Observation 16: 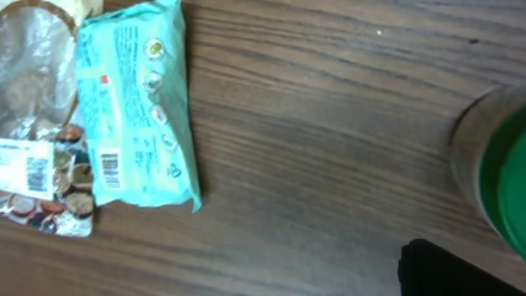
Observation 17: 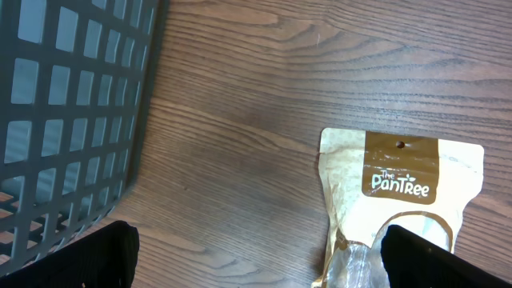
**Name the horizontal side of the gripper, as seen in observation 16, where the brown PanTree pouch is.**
left

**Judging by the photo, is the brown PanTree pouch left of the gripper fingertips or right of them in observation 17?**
right

